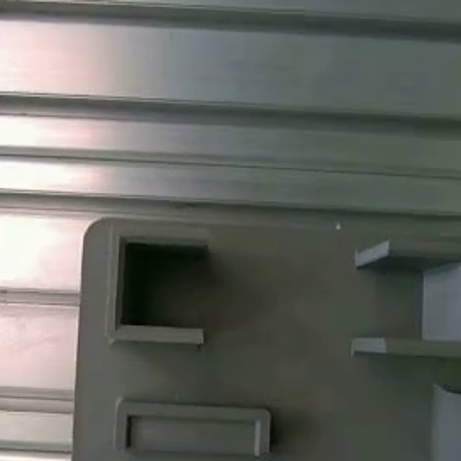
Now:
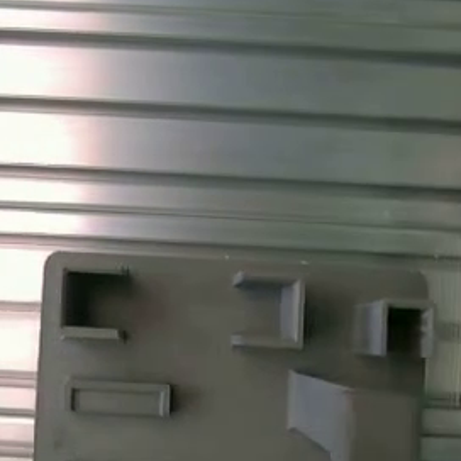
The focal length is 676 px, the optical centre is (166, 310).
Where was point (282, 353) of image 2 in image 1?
[427, 363]
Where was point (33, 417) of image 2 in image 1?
[69, 456]
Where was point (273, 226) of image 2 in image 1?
[408, 183]
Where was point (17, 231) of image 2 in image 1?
[45, 190]
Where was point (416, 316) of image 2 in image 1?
out of view
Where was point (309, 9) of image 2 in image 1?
out of view
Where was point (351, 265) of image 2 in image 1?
out of view
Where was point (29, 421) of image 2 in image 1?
out of view
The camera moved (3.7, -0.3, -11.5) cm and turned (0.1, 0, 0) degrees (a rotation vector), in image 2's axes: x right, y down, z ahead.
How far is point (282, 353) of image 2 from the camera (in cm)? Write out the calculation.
Same point in image 1: (427, 363)
Lens distortion: small
Corrected for the turn = (427, 363) rotated by (-0.1, 0, 0) degrees = (427, 364)
Parallax in x = 427 - 282 = 145 px
Pixels from centre = 427 - 166 = 261 px
Depth = (focal length * move right - pixels from centre * move ahead) / parallax = (676 * 3.7 - 261 * (-11.5)) / 145 = (2501.2 - (-3001.5)) / 145 = 5502.7 / 145 = 37.9 cm
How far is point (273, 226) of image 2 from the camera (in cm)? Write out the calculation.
Same point in image 1: (408, 183)
Lens distortion: small
Corrected for the turn = (408, 183) rotated by (-0.1, 0, 0) degrees = (408, 184)
Parallax in x = 408 - 273 = 135 px
Pixels from centre = 408 - 166 = 242 px
Depth = (focal length * move right - pixels from centre * move ahead) / parallax = (676 * 3.7 - 242 * (-11.5)) / 135 = (2501.2 - (-2783)) / 135 = 5284.2 / 135 = 39.1 cm
